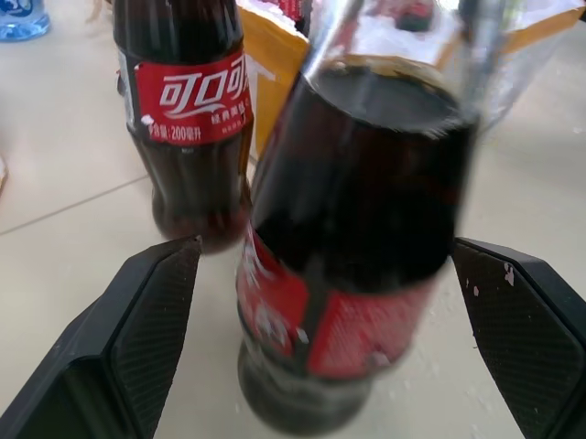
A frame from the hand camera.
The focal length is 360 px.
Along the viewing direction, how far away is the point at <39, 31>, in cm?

Approx. 37.1 cm.

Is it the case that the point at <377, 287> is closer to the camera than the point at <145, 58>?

Yes.

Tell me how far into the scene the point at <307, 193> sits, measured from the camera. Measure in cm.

Approx. 8.1 cm.

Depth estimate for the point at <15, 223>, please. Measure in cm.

Approx. 21.3 cm.

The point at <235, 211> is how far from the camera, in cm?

Approx. 20.5 cm.

